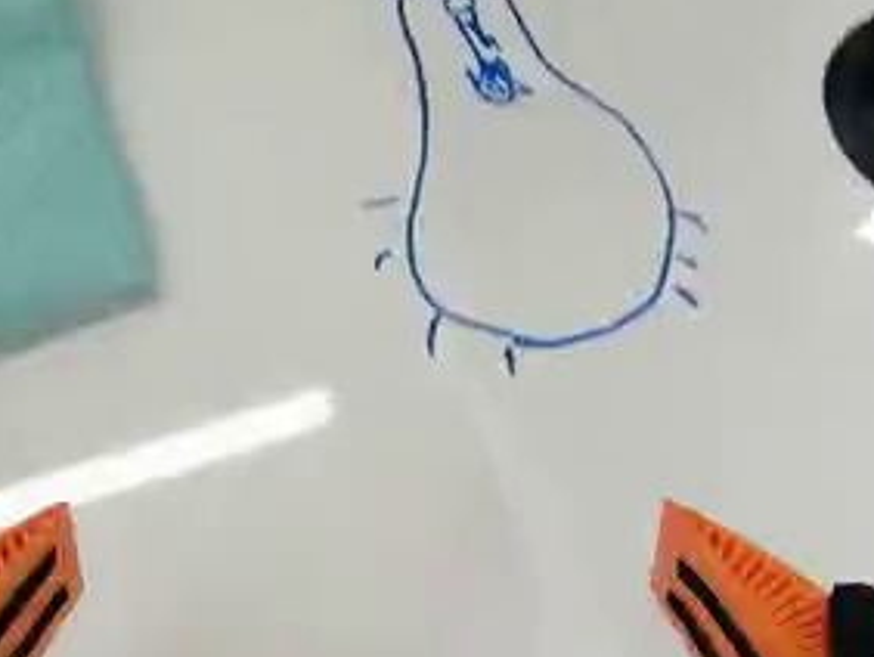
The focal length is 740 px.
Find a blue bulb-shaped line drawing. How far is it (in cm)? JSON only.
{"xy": [543, 221], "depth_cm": 25.6}
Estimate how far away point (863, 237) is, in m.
0.251
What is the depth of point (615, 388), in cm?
23.9
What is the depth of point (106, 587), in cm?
22.5
